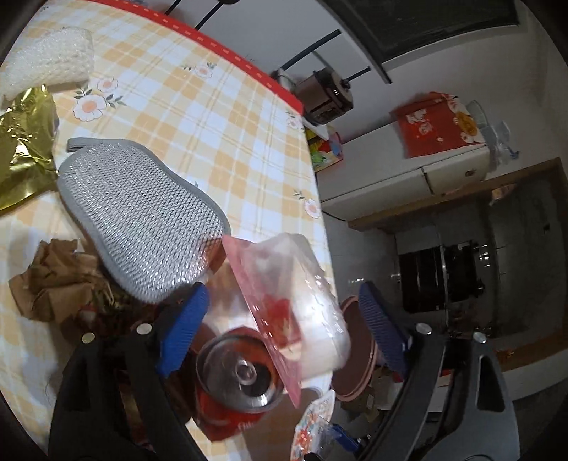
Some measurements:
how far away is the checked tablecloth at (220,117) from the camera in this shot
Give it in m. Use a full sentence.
From the look of it, the checked tablecloth at (220,117) is 0.250 meters from the camera.
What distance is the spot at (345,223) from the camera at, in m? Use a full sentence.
The spot at (345,223) sits 2.000 meters from the camera.
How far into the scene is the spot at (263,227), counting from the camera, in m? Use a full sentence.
Looking through the camera, the spot at (263,227) is about 0.259 meters away.
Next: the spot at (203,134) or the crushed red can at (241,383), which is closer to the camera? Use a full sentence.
From the camera's viewpoint, the closer of the spot at (203,134) and the crushed red can at (241,383) is the crushed red can at (241,383).
